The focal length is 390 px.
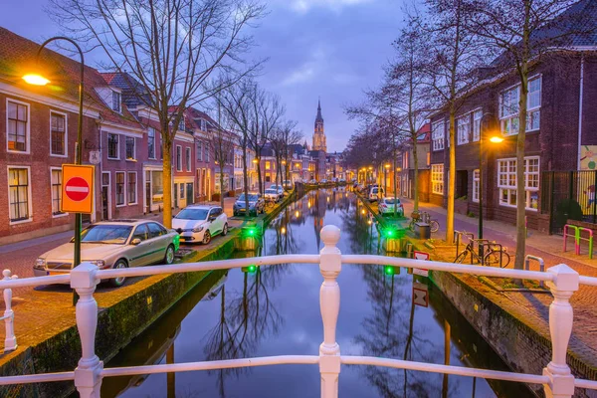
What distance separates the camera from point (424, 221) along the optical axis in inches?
776

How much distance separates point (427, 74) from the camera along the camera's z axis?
48.0 feet

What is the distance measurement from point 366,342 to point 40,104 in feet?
54.4

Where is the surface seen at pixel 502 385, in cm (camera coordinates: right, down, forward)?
(355, 324, 678)

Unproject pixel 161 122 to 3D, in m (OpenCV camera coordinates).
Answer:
(-4.97, -2.77, 14.20)

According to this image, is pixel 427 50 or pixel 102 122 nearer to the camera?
pixel 427 50

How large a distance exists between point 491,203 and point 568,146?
262 inches

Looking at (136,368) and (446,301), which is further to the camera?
(446,301)

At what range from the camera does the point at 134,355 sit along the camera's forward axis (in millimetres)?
7676

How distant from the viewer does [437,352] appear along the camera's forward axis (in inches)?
331

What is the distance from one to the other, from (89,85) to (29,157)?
333 inches

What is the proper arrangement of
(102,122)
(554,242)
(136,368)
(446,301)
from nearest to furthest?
(136,368) → (446,301) → (554,242) → (102,122)

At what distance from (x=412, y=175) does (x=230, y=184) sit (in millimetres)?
22142

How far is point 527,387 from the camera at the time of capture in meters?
6.43

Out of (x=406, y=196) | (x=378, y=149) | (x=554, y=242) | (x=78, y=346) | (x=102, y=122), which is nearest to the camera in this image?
(x=78, y=346)

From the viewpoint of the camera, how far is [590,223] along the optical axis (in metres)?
14.6

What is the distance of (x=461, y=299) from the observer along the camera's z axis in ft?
32.3

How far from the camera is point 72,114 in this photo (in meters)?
19.0

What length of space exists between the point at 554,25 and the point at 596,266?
269 inches

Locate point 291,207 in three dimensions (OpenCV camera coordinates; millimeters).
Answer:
(-791, 896, 41406)

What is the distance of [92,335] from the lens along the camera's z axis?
2.39 m

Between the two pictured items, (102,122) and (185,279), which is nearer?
(185,279)

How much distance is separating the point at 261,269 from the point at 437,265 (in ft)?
45.8
